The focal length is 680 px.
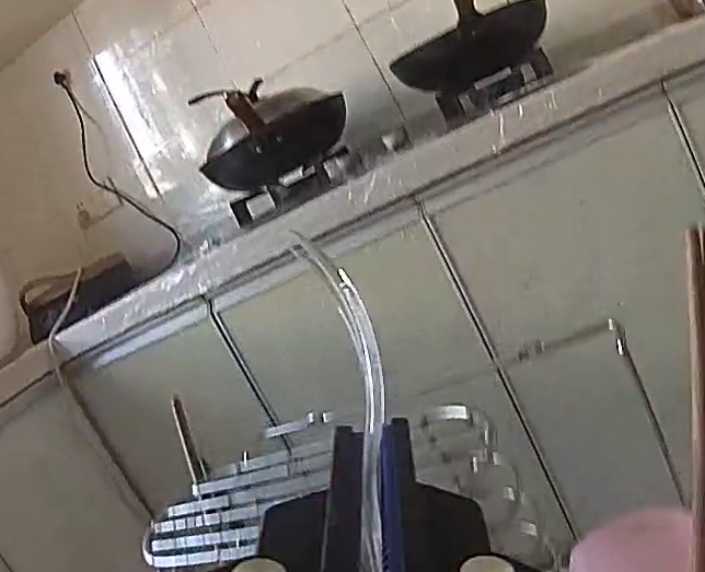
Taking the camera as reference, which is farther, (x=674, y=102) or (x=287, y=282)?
(x=287, y=282)

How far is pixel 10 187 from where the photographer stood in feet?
5.936

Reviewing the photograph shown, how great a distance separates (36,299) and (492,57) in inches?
43.69

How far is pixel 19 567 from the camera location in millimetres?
951

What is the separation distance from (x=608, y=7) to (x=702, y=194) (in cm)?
64.6

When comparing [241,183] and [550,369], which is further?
[241,183]

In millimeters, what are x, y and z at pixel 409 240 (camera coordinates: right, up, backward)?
(84, 67, -988)

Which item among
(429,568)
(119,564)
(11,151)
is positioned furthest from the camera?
(11,151)

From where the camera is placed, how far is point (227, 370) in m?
1.134

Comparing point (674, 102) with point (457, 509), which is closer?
point (457, 509)

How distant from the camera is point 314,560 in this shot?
0.090 metres

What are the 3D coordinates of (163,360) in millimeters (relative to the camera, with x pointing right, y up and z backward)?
(-335, -133, -1163)

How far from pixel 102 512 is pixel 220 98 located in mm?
992

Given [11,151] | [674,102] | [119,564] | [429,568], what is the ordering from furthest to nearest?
[11,151] > [119,564] > [674,102] > [429,568]

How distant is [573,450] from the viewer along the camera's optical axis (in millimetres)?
1025

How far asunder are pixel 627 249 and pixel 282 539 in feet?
2.994

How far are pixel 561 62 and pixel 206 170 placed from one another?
0.785 meters

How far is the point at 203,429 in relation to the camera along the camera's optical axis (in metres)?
1.188

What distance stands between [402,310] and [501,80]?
46.4cm

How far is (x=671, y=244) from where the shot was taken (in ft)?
2.917

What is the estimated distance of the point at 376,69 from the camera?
4.829ft

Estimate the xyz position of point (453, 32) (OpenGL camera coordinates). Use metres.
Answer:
(0.161, 0.406, -1.020)

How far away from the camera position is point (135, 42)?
1.586m
